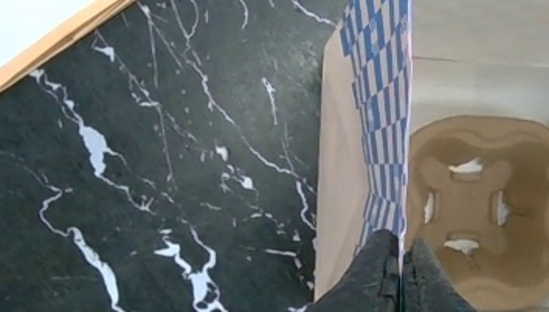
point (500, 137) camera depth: 14.2 inches
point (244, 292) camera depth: 15.6 inches
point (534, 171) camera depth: 14.4 inches
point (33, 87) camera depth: 15.7 inches
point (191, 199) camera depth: 15.6 inches
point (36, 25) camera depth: 15.4 inches
